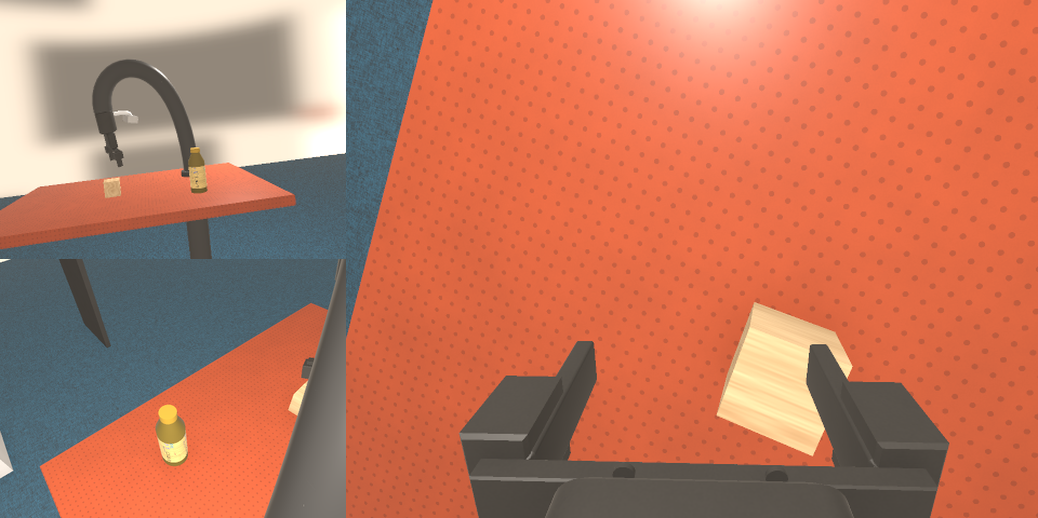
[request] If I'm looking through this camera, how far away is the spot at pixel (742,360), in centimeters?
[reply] 19.4 centimeters
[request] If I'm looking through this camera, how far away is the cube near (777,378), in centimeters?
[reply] 19.1 centimeters
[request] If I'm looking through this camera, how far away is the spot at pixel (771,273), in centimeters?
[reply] 23.7 centimeters
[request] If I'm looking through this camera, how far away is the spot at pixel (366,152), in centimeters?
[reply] 138.5 centimeters
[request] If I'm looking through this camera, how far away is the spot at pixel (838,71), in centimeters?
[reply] 21.4 centimeters
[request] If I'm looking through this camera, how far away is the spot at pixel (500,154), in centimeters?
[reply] 26.3 centimeters
